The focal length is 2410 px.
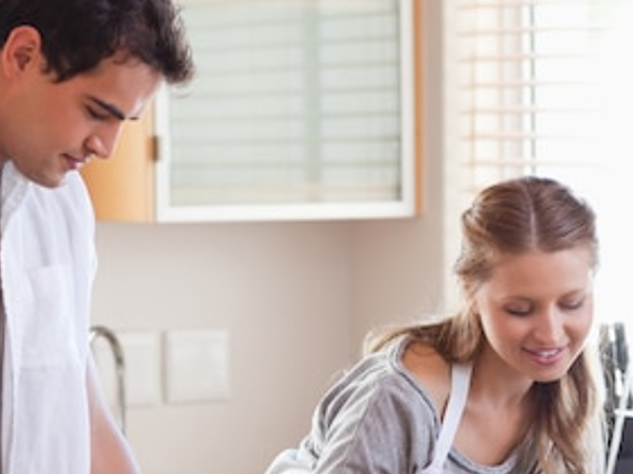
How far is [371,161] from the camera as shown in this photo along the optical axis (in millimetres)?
4201

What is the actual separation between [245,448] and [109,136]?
6.76 feet

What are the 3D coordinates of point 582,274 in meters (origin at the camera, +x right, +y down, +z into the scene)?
(0.32, 0.04, 2.88)

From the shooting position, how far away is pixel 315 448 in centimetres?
316

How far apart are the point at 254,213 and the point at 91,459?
1.39 metres

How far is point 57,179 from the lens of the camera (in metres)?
2.47

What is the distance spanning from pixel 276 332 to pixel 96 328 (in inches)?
16.6

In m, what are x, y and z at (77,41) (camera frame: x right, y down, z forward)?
(-0.24, -0.19, 2.38)

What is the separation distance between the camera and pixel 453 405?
114 inches

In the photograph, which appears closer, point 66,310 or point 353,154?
point 66,310

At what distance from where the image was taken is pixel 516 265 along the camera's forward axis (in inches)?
113

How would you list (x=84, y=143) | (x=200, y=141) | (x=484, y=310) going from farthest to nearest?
1. (x=200, y=141)
2. (x=484, y=310)
3. (x=84, y=143)

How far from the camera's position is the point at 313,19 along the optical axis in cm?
410

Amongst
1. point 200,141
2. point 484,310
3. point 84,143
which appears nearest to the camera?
point 84,143

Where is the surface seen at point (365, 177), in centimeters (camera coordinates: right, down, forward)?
(8, -10, 420)

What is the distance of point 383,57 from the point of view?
420cm

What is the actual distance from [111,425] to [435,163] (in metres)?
1.66

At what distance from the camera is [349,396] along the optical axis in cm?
296

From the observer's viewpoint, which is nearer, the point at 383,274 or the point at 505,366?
the point at 505,366

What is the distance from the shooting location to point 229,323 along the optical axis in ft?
14.5

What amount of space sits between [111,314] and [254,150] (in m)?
0.44

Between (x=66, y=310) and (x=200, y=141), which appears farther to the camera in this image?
(x=200, y=141)

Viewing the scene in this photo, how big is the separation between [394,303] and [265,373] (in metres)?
0.27
